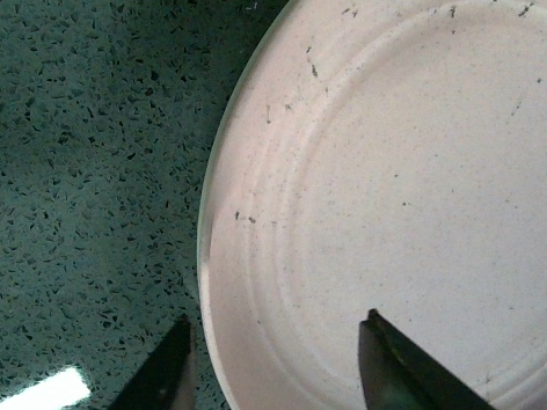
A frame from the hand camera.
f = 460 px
Required end-effector translation to the cream plate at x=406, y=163? Reply in plain English.
=> In gripper coordinates, the offset from the fingertips to the cream plate is 5.5 centimetres right, 0.8 centimetres up and 7.8 centimetres forward.
